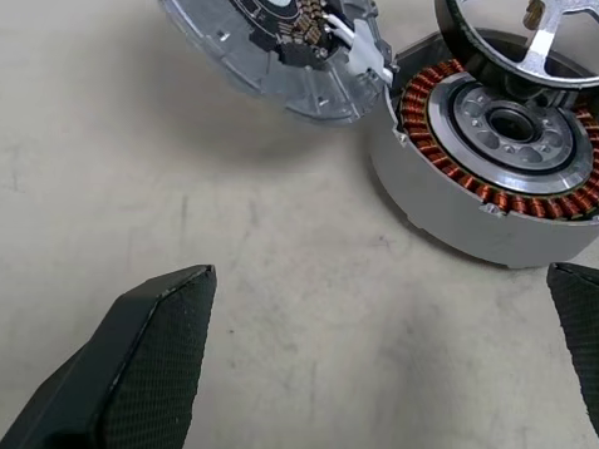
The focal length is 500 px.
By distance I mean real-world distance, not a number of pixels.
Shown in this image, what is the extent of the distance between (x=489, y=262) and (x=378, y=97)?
65 millimetres

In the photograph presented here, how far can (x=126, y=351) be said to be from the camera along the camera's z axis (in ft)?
0.212

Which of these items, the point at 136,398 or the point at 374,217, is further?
the point at 374,217

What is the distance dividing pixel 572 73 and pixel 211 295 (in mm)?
156

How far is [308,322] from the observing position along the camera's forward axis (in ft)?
0.448

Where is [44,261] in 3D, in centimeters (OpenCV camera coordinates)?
(-6.9, 1.0, 13.9)

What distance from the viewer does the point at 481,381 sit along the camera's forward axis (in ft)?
0.432

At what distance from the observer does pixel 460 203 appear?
146 millimetres

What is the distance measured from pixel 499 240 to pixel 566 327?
58 millimetres

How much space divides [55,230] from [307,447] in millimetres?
92

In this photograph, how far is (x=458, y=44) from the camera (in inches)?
6.43

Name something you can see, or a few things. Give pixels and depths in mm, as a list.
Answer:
- rotor (560, 3): 155 mm
- housing (509, 172): 151 mm

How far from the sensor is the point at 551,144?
16.0 cm

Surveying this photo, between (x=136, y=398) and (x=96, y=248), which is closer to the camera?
(x=136, y=398)

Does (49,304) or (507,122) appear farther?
(507,122)

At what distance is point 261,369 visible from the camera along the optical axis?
128 millimetres

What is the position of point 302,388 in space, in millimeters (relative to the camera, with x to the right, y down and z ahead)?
(1, 42, 126)

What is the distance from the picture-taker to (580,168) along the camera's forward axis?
15.5 cm
